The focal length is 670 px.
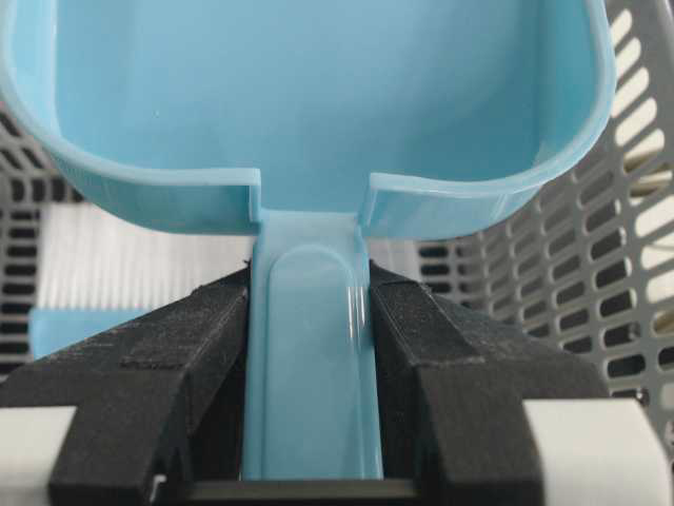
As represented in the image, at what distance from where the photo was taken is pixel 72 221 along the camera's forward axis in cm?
42.8

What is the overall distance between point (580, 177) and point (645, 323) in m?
0.10

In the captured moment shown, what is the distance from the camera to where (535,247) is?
42.1cm

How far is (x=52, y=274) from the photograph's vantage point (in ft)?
1.36

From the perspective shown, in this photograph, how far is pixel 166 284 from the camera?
1.368ft

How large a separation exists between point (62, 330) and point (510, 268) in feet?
0.94

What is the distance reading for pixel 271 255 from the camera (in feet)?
0.46

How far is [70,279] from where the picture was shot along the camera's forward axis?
0.41 meters

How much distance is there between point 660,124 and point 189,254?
10.89 inches

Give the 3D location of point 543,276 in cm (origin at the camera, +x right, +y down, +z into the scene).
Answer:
(13.4, 1.7, 41.0)

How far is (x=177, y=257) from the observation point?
42.5 cm

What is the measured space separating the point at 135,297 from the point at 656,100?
308mm

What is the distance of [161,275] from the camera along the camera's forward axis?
16.51 inches

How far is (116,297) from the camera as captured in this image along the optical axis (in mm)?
411

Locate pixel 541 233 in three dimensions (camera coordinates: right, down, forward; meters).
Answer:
(0.134, -0.009, 0.415)

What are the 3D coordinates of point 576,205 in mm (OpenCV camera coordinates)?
(144, -25, 384)
